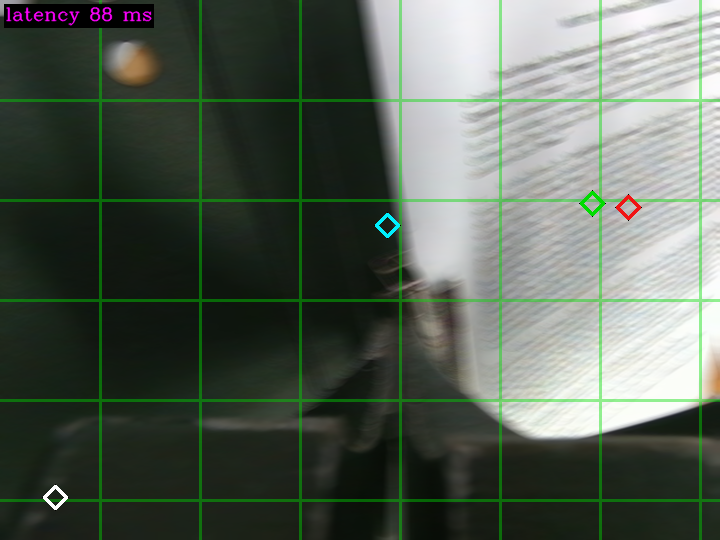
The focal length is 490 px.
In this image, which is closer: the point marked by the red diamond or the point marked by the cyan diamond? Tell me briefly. The point marked by the cyan diamond, I think.
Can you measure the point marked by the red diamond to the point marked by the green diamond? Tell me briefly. approx 25mm
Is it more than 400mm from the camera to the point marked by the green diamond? No.
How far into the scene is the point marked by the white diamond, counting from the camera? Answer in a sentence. The camera is 33mm from the point marked by the white diamond.
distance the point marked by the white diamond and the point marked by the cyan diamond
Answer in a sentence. I'd say 112mm.
